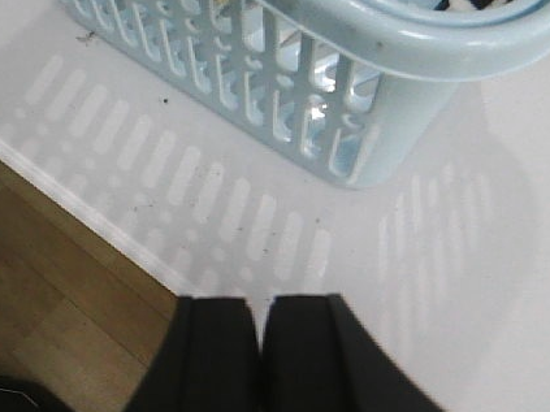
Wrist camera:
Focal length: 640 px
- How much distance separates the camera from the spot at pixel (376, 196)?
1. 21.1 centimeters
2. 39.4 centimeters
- 2
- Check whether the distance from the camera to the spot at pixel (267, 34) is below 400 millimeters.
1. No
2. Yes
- 2
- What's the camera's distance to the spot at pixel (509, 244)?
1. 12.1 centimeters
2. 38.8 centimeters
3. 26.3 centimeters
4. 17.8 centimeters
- 2
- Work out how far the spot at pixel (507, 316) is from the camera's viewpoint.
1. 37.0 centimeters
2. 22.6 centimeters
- 1
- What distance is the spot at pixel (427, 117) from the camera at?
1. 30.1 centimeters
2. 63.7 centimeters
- 1
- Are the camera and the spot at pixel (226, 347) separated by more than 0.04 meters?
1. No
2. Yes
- 2
